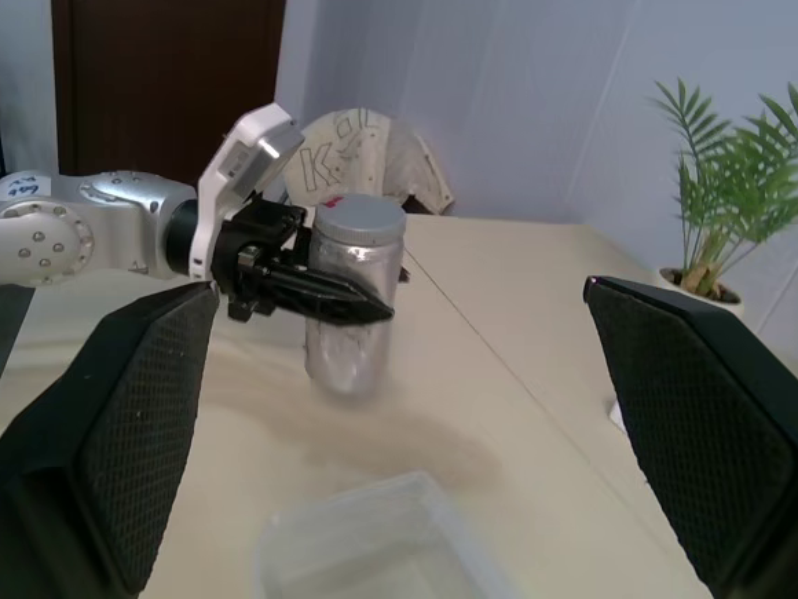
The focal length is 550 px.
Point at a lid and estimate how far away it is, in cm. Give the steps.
Location: (352, 219)
Opposite edges: (315, 220), (405, 220)
Span in pixels = 405 - 315 = 90 px
Physical span: about 5.4 cm
Depth = focal length * physical span / span in pixels = 550 * 5.4 / 90 = 33.0 cm
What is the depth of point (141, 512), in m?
0.07
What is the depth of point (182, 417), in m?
0.08
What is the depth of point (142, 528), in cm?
6.8
